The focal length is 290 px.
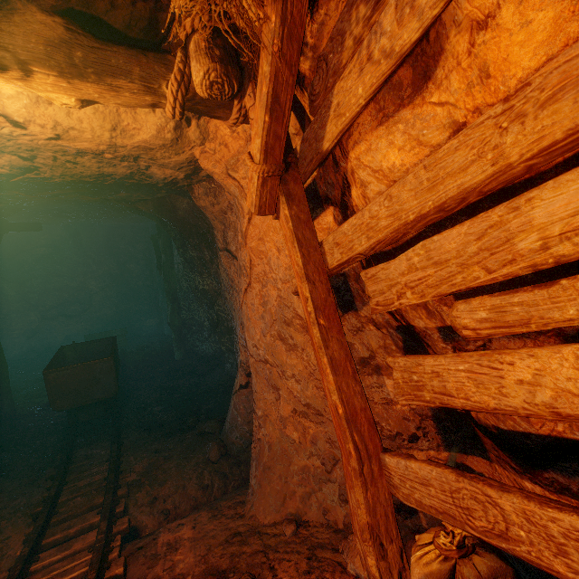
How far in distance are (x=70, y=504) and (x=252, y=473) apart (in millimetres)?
2732

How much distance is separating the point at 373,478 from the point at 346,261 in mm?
1258

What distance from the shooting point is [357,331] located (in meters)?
2.47

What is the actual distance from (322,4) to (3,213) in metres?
7.42

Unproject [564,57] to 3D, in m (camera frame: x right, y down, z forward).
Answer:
(0.75, -0.64, 0.79)

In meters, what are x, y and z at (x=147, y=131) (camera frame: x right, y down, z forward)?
(-1.57, -1.75, 3.21)

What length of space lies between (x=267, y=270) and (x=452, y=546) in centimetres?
272

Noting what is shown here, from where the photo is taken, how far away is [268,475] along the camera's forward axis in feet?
10.5

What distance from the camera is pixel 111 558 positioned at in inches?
113

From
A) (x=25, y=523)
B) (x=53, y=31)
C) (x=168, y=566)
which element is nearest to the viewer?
(x=53, y=31)

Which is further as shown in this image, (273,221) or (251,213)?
(251,213)

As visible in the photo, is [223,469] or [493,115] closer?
[493,115]

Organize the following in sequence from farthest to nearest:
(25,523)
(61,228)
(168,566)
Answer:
(61,228) → (25,523) → (168,566)

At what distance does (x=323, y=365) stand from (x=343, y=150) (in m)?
1.36

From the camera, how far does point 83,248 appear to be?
10492 mm

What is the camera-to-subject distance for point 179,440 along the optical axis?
515 cm

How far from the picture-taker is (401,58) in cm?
125

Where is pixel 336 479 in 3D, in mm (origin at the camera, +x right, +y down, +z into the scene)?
(459, 1840, 2797)

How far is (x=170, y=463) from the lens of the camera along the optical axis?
15.0 ft

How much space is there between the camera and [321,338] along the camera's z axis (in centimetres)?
176

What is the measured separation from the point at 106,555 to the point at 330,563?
2.26m

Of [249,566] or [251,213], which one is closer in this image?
[249,566]

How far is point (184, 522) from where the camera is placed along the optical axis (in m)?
3.37
